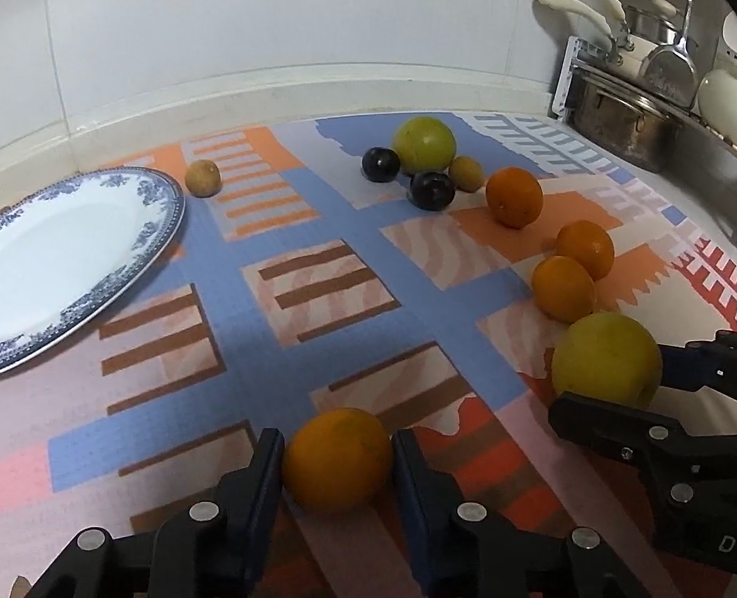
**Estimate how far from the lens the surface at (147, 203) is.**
22.6 centimeters

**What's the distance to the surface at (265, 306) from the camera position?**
17.6 centimeters

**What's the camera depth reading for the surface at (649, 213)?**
34.3 centimeters

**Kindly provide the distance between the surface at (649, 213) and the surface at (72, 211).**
55.3 centimeters

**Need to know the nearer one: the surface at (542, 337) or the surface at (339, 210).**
The surface at (542, 337)

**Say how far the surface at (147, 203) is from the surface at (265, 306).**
13.2 centimeters

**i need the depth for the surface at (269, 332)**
16.5 centimeters

